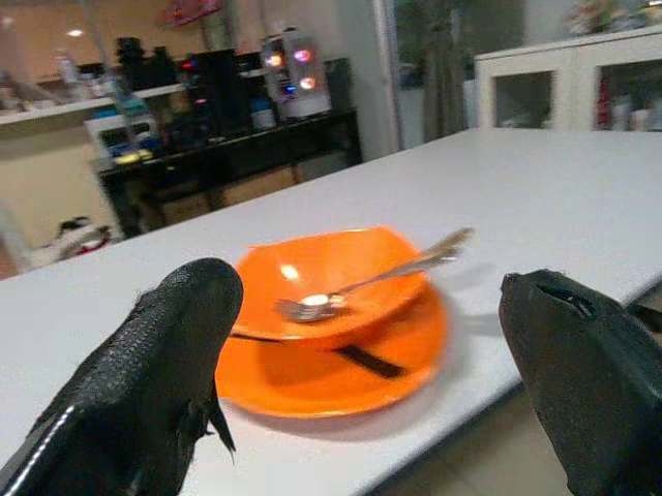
Prompt: does pixel (353,374) sit further than 8 inches away from the lens
Response: Yes.

Prompt: Order pixel (480,272) and pixel (459,148) by distance to the camera: which is closest? Answer in a sentence.
Response: Comparing how far pixel (480,272) and pixel (459,148) are from the camera, the nearer is pixel (480,272).

Prompt: How far does the camera sit from pixel (348,474)? Answer in inches. Answer in a sentence.
Response: Along the camera's viewing axis, pixel (348,474) is 10.0 inches out.

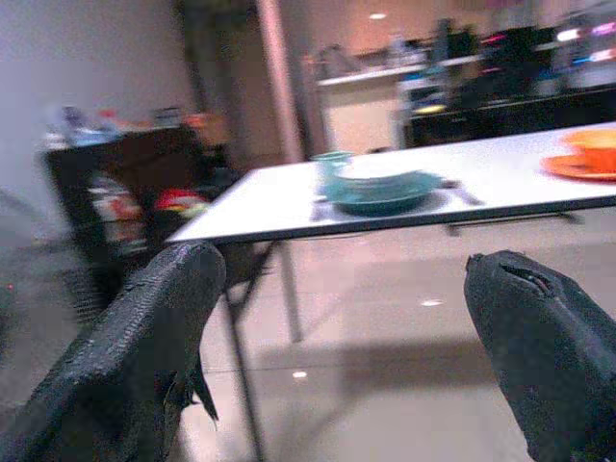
Prompt: does pixel (297,218) sit further than 60 inches away from the lens
Response: No.

Prompt: Order pixel (534,285) and pixel (478,313) by distance to the camera: which is closest? Answer in a sentence.
Response: Comparing how far pixel (534,285) and pixel (478,313) are from the camera, the nearer is pixel (534,285).

Prompt: How far does the camera sit from pixel (148,273)? Answer in inches. Answer in a sentence.
Response: Along the camera's viewing axis, pixel (148,273) is 3.0 inches out.

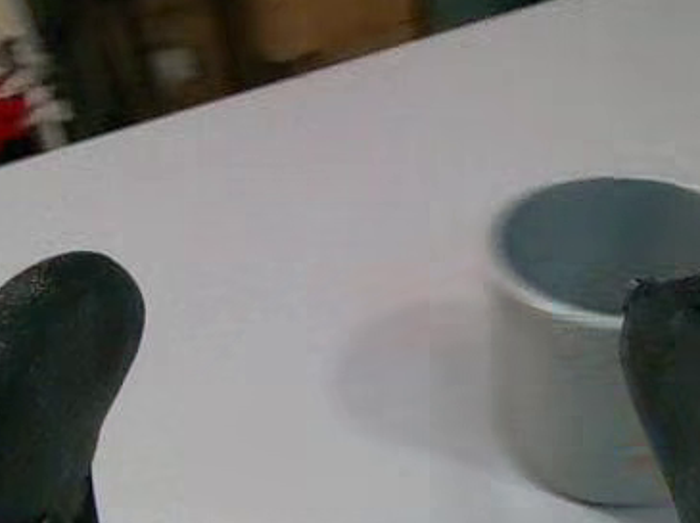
Prompt: does pixel (679,294) sit further than 2 inches away from the lens
Response: Yes.

Prompt: Order pixel (591,198) and pixel (2,443) by distance to the camera: which is closest? Answer in a sentence.
Response: Comparing how far pixel (591,198) and pixel (2,443) are from the camera, the nearer is pixel (2,443).

Prompt: How far does the camera sit from pixel (413,477)? Answer in inches. Answer in a sentence.
Response: Along the camera's viewing axis, pixel (413,477) is 10.8 inches out.

